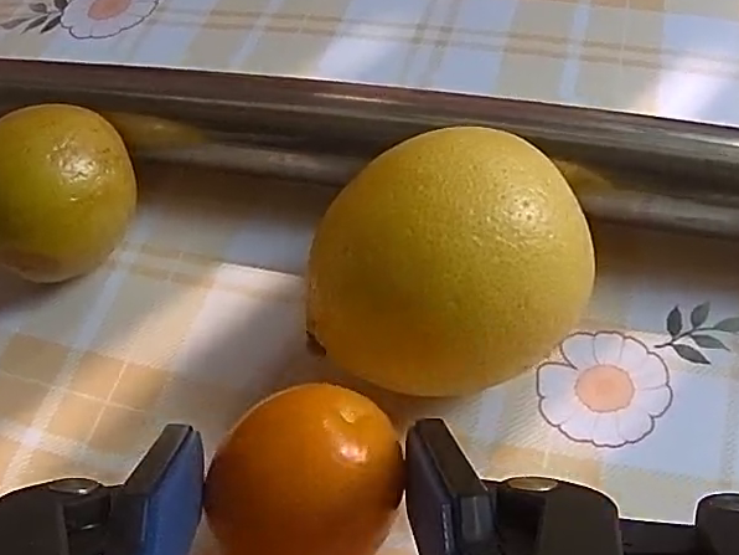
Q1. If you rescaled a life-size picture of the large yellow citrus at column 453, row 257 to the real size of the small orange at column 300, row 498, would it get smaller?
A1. yes

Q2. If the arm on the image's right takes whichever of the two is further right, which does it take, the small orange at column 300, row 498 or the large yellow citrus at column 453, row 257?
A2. the large yellow citrus

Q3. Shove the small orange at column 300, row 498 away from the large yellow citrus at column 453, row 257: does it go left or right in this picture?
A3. left

